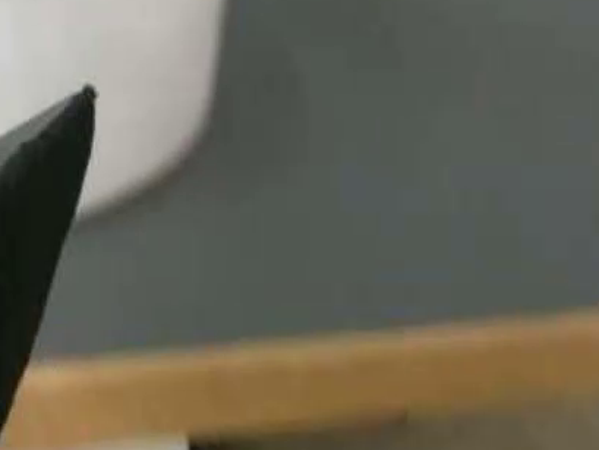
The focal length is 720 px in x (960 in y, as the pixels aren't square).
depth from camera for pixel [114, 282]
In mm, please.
Depth: 269 millimeters.
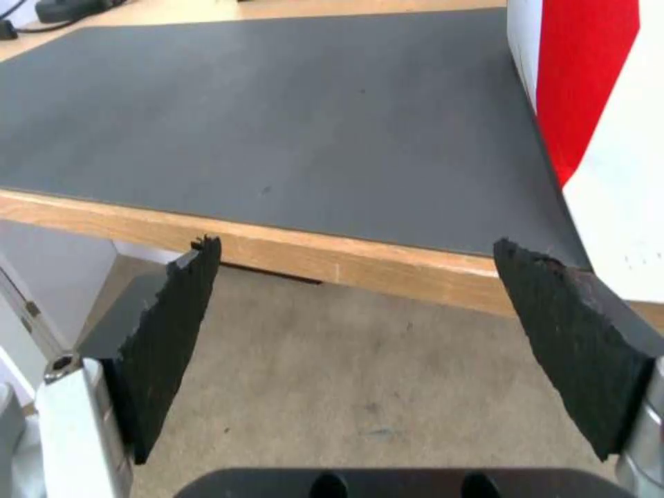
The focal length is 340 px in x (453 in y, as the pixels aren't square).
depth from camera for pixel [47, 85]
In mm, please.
Depth: 473 millimeters.
